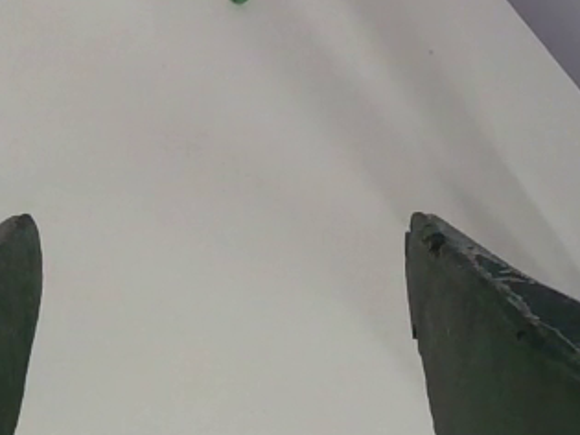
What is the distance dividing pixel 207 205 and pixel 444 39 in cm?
31.0

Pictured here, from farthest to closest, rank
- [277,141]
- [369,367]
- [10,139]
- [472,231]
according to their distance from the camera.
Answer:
[472,231] > [277,141] > [369,367] > [10,139]

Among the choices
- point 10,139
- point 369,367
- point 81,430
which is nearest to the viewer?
point 81,430

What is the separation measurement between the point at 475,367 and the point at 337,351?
0.995ft

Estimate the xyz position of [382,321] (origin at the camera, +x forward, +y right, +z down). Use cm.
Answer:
(44.0, 4.8, 5.5)

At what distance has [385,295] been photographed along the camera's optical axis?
0.450 meters

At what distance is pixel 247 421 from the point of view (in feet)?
1.186

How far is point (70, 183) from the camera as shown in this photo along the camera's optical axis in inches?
14.53

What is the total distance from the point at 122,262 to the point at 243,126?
127 millimetres

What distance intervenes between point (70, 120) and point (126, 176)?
0.039 meters

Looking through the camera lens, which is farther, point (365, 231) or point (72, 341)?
point (365, 231)

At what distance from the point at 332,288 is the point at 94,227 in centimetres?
13.4

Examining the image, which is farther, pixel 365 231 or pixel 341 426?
pixel 365 231

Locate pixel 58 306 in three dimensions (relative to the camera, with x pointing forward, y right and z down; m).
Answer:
(0.336, -0.100, 0.038)

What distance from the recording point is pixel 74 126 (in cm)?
38.7

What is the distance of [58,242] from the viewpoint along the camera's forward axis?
351 mm

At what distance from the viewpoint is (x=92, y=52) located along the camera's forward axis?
1.368 feet

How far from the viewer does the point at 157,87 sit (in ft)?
1.412

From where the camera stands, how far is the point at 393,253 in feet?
1.546

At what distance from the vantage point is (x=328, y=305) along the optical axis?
0.423m

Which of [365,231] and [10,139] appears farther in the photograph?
[365,231]

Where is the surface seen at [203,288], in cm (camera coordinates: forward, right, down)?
(38.2, -4.2, 3.3)

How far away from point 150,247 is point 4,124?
0.090m
